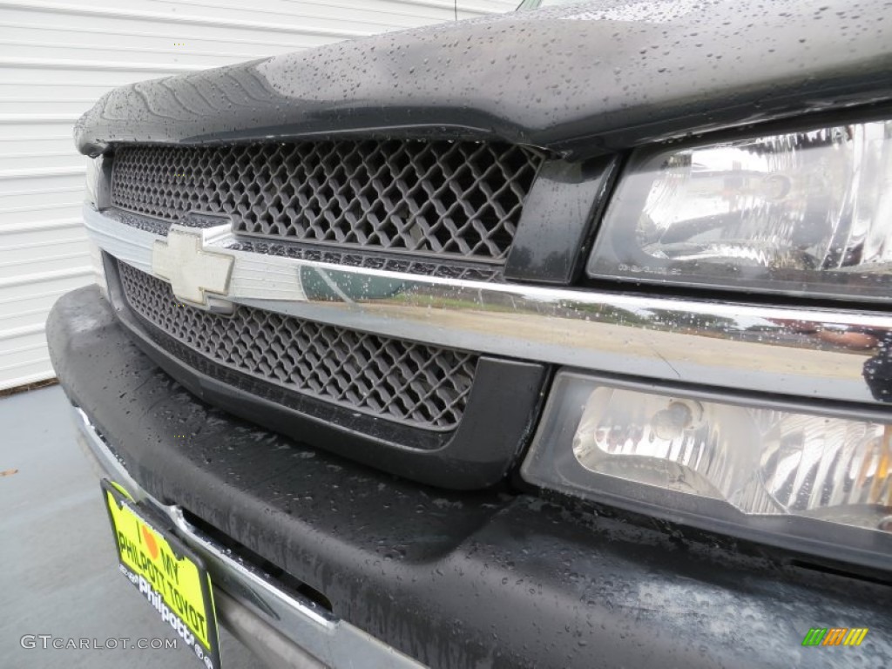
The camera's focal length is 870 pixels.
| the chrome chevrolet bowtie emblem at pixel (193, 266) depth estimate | 1.46m. |
